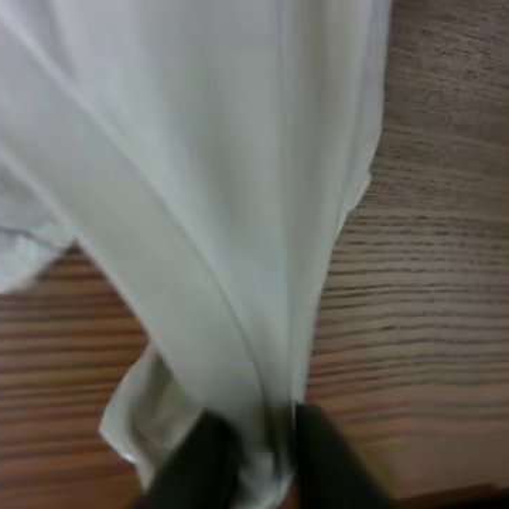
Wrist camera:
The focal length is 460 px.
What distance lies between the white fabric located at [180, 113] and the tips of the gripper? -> The separation between the fingertips and the white fabric located at [180, 113] measures 9.4 cm.
